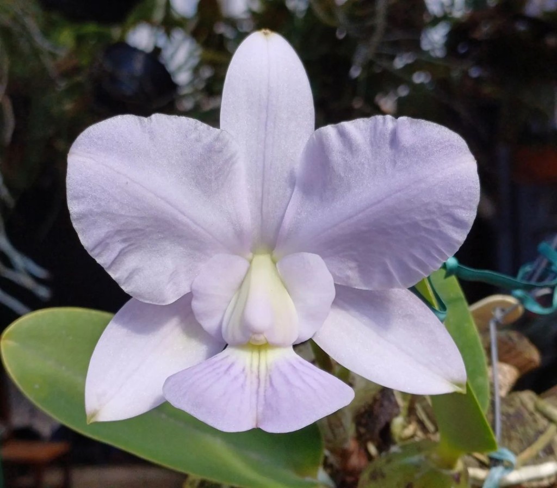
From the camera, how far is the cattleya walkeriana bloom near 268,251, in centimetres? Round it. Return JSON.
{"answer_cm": 19}

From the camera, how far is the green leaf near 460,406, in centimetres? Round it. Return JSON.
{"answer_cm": 19}

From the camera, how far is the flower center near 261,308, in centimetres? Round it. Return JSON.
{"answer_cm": 17}

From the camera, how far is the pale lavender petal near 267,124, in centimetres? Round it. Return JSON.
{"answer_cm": 18}

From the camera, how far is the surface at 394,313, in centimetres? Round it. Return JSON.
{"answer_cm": 18}

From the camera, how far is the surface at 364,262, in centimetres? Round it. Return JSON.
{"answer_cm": 18}

